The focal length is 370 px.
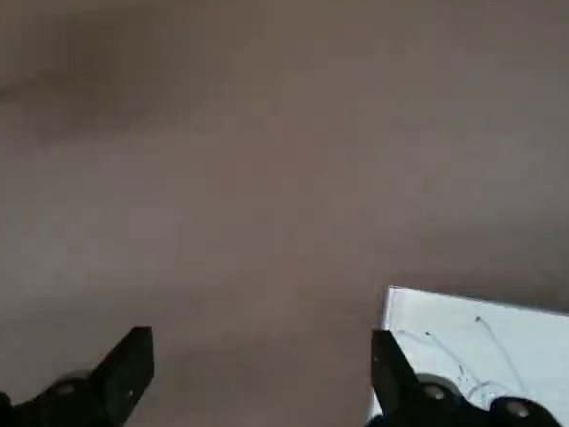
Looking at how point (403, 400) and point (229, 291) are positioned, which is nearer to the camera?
point (403, 400)

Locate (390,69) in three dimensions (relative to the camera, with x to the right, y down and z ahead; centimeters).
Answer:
(8.8, -12.0, 30.8)

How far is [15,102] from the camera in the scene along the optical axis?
1.075 ft

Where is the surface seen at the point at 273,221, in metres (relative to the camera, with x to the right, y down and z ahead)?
(-0.009, 0.006, 0.308)

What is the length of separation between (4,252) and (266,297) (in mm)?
231

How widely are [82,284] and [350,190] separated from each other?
238mm

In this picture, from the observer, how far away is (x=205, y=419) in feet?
0.979

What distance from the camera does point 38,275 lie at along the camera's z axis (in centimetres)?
31.6

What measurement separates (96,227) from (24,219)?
66 mm

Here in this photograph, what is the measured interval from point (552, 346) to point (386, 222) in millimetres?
155

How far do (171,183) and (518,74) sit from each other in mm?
300

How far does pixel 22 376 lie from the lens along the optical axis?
1.018ft

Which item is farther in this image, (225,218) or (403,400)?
(225,218)

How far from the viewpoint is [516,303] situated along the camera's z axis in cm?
28.9

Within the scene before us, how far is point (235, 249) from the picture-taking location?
0.308m

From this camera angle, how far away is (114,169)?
1.042 ft

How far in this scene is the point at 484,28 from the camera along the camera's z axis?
0.305m

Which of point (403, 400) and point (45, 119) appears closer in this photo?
point (403, 400)

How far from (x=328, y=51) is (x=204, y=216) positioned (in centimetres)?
17.3

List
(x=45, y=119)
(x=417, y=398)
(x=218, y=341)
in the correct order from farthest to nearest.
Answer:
(x=45, y=119)
(x=218, y=341)
(x=417, y=398)

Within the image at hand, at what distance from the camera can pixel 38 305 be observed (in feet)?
1.029

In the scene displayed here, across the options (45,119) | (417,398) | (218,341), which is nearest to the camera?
(417,398)

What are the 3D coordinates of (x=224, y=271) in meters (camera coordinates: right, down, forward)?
(-0.050, 0.047, 0.307)
